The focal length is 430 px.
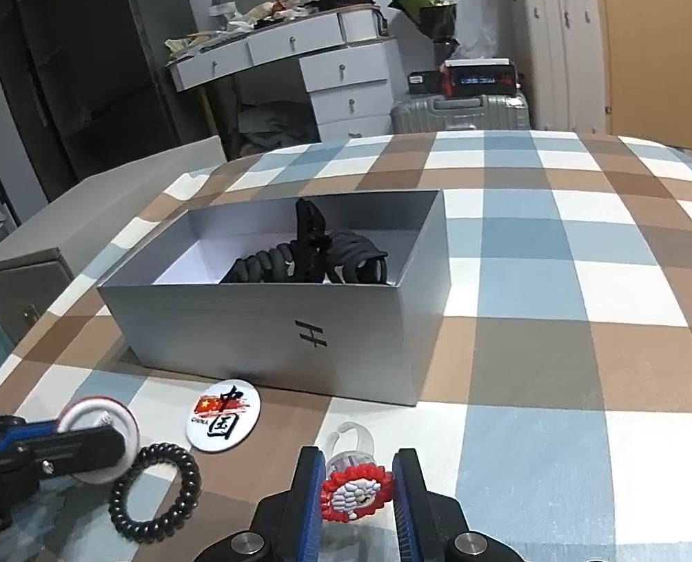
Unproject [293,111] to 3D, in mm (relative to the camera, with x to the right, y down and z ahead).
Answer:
(-256, -830, 1947)

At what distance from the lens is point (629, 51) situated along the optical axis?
1494mm

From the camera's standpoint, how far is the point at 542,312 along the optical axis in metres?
0.216

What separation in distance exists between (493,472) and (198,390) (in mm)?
161

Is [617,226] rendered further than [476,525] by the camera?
Yes

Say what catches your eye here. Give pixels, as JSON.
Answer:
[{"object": "black coil hair tie", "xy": [156, 492]}, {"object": "red beaded ring", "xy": [353, 494]}]

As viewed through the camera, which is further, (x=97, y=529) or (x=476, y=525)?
(x=97, y=529)

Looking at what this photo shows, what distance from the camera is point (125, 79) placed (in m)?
1.711

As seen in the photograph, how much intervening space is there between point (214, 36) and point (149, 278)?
6.047ft

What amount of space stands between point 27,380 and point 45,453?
224 mm

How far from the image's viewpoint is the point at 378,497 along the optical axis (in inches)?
4.26

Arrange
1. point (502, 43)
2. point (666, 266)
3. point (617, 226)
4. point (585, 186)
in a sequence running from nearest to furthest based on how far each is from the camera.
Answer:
point (666, 266) → point (617, 226) → point (585, 186) → point (502, 43)

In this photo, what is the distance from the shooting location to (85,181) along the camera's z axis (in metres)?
0.797

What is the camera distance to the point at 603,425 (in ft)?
0.487

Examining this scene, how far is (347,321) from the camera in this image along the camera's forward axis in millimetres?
166

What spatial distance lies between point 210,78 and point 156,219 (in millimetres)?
1475

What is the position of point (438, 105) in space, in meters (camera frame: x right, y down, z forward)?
(0.297, -0.596, 1.317)

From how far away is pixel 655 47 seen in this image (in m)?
1.424
